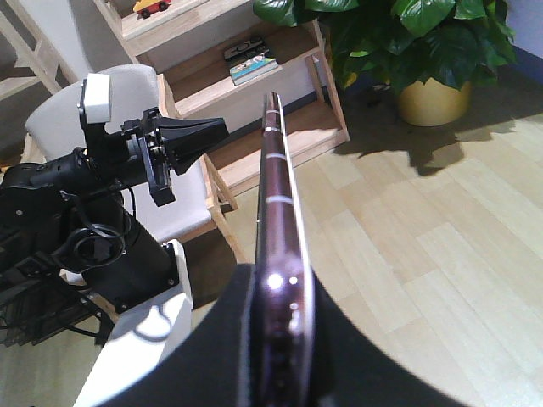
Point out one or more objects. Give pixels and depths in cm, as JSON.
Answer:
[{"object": "shelf", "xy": [310, 119], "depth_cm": 198.0}]

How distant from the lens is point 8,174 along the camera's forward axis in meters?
0.425

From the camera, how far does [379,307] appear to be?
1.277 metres

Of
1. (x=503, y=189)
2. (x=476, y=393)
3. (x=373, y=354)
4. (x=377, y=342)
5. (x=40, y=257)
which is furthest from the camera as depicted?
(x=503, y=189)

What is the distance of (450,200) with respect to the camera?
1468 mm

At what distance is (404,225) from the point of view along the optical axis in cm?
146.3

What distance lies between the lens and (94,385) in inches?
19.32

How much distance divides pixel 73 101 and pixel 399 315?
111.7cm

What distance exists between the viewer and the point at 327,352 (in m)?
0.073

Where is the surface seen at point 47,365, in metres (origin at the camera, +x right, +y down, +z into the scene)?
(-0.807, 0.617, 1.499)

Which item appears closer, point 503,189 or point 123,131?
point 123,131

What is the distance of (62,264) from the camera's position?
45.4 centimetres

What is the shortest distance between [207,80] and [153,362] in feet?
4.251

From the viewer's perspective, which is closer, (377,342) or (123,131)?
(123,131)

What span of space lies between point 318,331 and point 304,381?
17mm

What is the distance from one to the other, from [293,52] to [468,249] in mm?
924

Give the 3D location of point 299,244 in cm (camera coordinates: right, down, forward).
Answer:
(0.6, 1.2, 9.6)

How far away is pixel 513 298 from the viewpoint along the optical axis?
116.9 cm
